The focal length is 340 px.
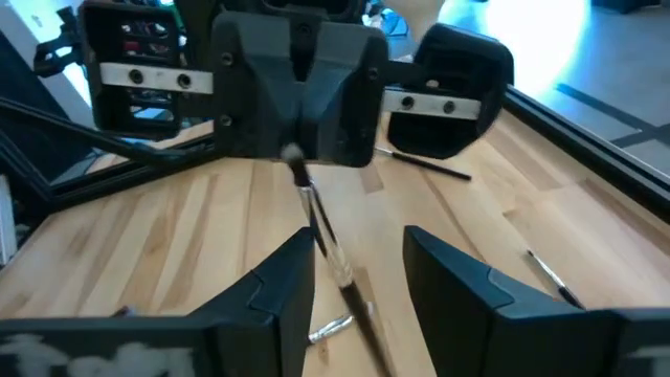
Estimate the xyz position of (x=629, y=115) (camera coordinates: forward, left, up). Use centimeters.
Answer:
(164.0, -144.4, 33.8)

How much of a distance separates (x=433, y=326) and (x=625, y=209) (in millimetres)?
285

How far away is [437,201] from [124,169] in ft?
1.73

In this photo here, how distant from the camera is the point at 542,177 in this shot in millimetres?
327

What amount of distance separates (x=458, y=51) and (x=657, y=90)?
2.29 metres

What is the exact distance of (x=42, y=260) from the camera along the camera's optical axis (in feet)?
1.54

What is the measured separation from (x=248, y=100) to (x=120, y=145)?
499 millimetres

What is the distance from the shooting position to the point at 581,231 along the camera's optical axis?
269 millimetres

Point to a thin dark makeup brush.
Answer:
[318, 233]

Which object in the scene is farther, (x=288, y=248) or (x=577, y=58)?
(x=577, y=58)

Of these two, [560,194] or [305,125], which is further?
[560,194]

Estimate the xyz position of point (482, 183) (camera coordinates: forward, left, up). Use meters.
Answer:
(0.344, -0.151, 0.001)

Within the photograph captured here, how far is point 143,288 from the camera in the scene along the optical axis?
1.192ft

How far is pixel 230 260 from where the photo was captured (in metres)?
0.36

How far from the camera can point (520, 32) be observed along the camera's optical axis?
110.19 inches

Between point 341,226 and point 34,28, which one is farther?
point 34,28

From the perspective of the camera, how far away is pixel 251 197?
0.44 metres

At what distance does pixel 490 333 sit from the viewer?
0.06m
